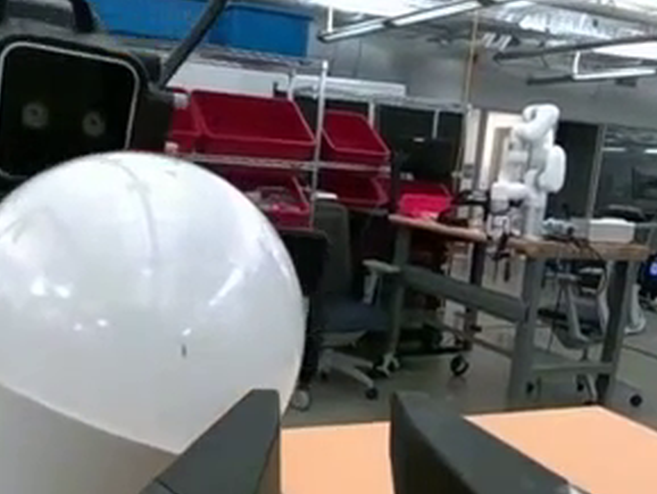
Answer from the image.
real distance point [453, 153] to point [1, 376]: 14.9 ft
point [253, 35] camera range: 10.9 ft
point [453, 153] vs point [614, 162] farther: point [614, 162]
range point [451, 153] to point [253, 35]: 5.4 ft
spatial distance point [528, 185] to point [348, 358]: 4.7 ft
